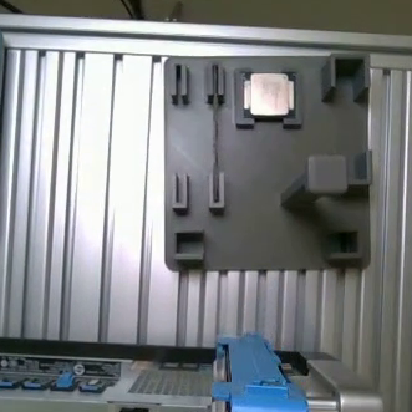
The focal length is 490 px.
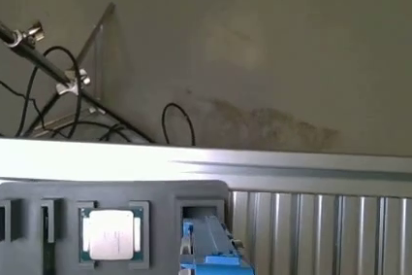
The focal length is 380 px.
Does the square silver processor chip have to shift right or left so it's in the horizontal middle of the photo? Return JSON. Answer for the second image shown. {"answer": "right"}
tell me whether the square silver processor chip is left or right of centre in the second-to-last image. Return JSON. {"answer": "right"}
